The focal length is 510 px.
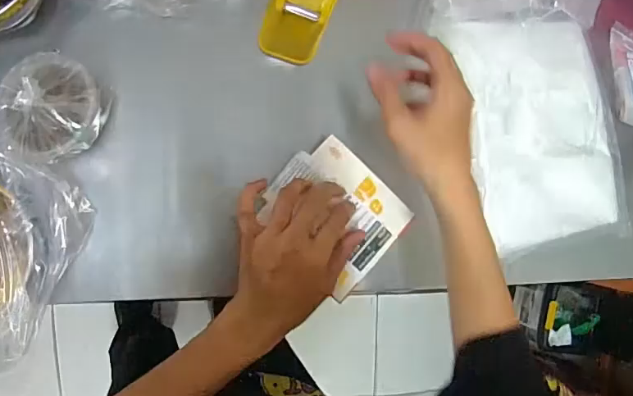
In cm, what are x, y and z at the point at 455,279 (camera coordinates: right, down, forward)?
(10.5, 5.8, 36.5)

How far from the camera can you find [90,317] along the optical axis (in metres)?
1.191

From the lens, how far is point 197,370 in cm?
35.4

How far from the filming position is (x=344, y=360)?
51.91 inches

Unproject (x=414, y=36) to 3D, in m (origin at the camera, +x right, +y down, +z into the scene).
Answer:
(0.079, -0.129, 0.384)

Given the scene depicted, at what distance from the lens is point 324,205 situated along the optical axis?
414 mm

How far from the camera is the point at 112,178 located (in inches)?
18.05

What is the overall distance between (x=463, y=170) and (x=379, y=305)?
1071 mm

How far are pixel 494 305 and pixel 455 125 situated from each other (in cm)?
13.4

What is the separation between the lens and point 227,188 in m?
0.483

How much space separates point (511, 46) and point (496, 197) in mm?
167

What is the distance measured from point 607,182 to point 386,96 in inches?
13.96

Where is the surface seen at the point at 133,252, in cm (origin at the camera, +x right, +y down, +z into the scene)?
(-17.3, 5.0, 45.8)

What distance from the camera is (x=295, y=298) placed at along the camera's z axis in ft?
1.282

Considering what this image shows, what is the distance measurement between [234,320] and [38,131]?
211 millimetres

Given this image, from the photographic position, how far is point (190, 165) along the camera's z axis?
47.5cm

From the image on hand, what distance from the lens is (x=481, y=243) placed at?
352 mm
